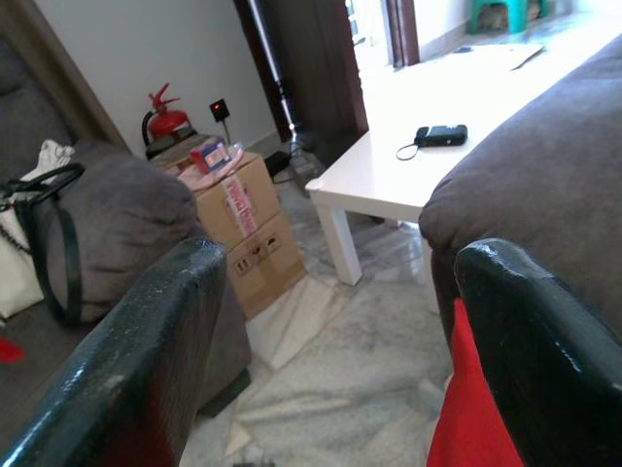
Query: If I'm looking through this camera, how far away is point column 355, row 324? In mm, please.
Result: 1032 mm
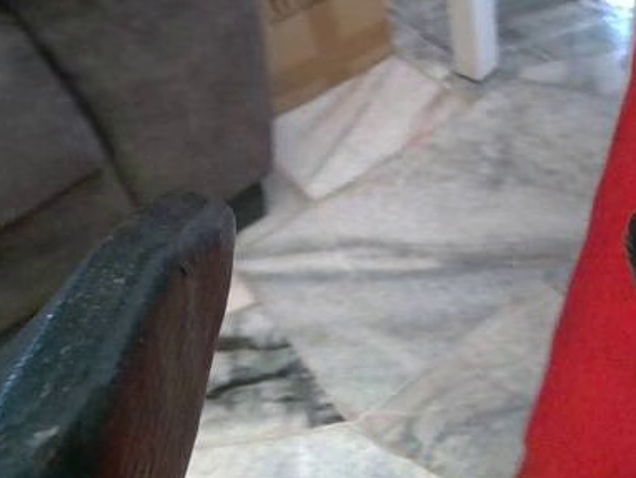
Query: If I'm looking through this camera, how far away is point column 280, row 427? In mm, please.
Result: 732 mm
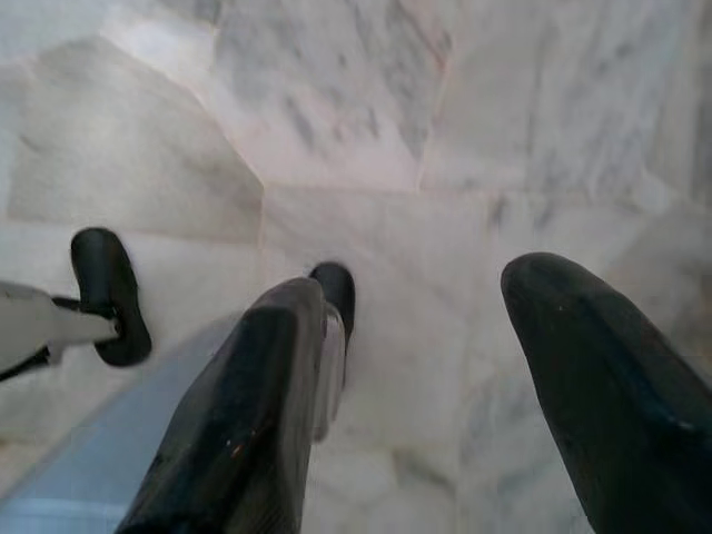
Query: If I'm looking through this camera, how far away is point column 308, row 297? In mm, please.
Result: 86 mm
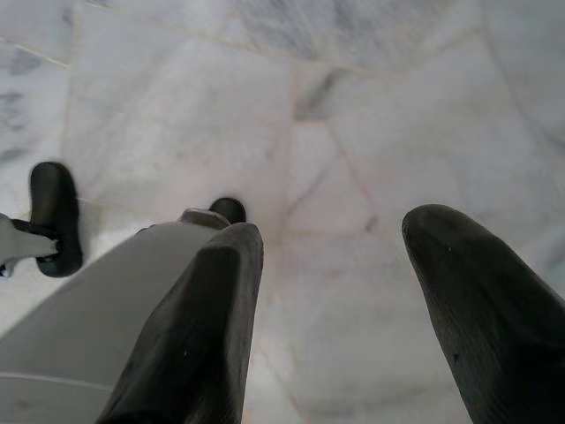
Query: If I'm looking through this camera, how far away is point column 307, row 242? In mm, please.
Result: 647 mm
